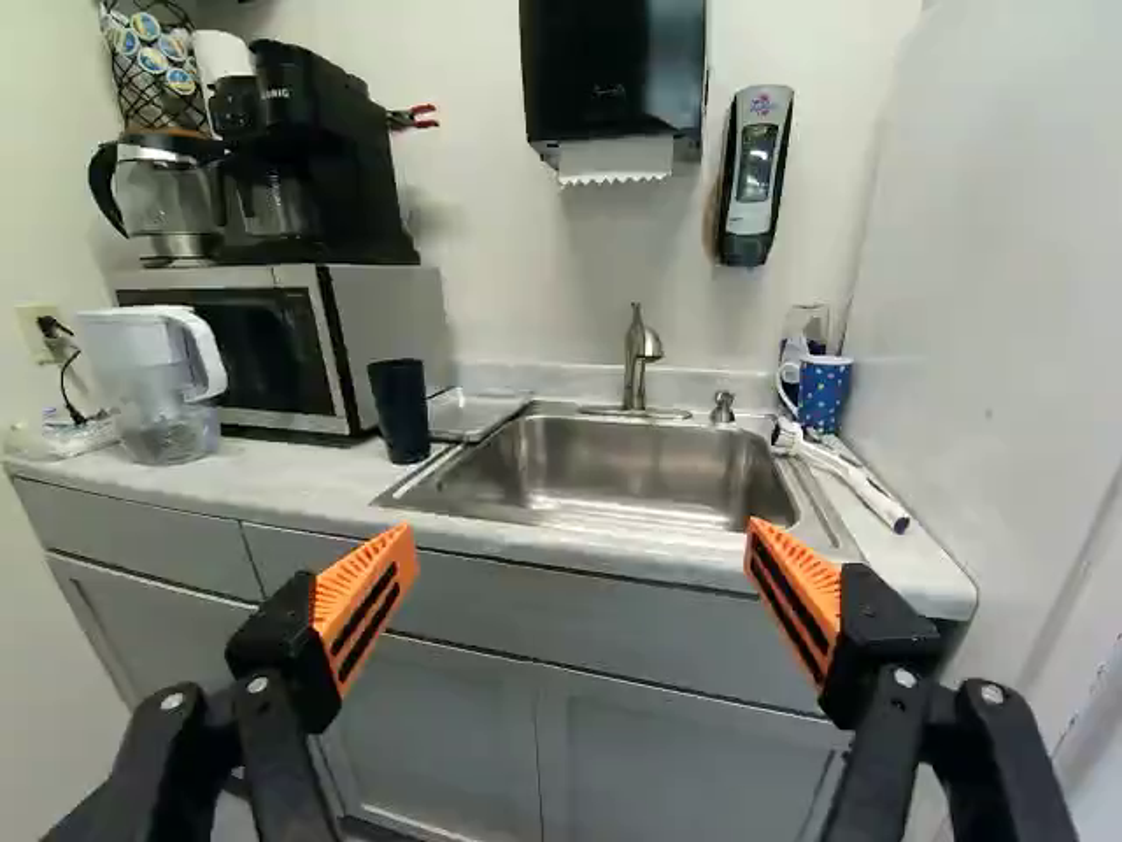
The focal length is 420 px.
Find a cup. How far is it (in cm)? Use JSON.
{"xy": [398, 413], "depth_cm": 68.8}
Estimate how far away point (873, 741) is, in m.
0.091
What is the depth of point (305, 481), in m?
0.664
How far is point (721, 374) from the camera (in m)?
0.973
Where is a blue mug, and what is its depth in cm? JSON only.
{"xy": [823, 392], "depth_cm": 78.8}
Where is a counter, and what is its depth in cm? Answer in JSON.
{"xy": [281, 492], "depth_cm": 63.5}
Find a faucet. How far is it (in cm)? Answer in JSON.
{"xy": [635, 365], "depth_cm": 89.6}
